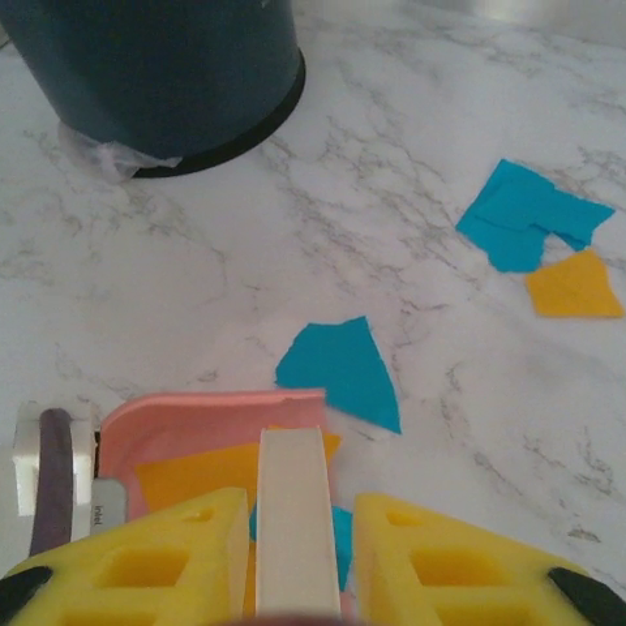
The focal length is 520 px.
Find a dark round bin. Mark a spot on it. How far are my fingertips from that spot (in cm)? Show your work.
Where the fingertips would meet: at (301, 515), depth ≈ 9.3 cm
Dark round bin: at (189, 78), depth ≈ 36.3 cm
Forward = object depth − fingertip depth = 36.3 − 9.3 = 27.0 cm
Right of the fingertips ≈ -7.8 cm
Down from the fingertips ≈ -20.5 cm
Total distance = √(forward² + right² + down²) = √(27.0² + (-7.8)² + (-20.5)²) = 34.8 cm
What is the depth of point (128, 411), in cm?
28.6
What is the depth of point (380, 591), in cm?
6.6
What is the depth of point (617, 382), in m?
0.292
